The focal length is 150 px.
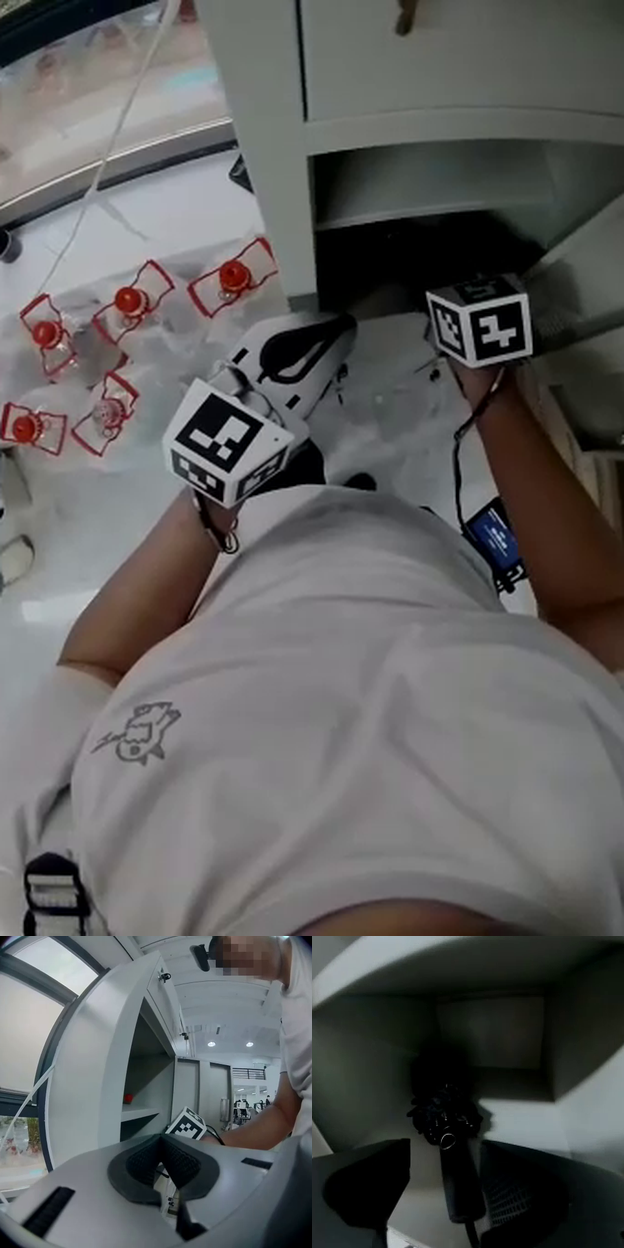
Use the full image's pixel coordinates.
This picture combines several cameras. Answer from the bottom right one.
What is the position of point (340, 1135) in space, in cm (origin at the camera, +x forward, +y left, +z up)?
(14.7, 15.5, -6.1)

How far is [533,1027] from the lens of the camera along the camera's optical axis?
0.351 metres

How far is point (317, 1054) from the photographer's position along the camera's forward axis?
0.109 metres

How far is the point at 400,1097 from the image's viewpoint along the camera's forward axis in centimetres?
25.5

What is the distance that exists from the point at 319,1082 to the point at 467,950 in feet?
0.609

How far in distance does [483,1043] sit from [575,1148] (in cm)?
33.2

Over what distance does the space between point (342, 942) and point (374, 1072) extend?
200mm

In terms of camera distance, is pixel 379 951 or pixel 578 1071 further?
pixel 578 1071

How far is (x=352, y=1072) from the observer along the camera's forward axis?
0.517ft

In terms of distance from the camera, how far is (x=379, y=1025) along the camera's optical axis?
18.6 cm

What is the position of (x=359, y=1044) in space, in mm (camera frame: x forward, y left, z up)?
(160, 144, 59)

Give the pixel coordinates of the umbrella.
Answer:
[451,1143]

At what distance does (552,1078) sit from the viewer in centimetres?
27.3

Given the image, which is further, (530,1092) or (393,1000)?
(530,1092)

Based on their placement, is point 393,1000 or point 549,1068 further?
point 549,1068

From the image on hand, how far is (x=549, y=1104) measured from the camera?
0.266 m

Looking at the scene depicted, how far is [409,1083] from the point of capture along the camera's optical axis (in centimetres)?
27.8

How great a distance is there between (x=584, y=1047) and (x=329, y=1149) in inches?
12.77
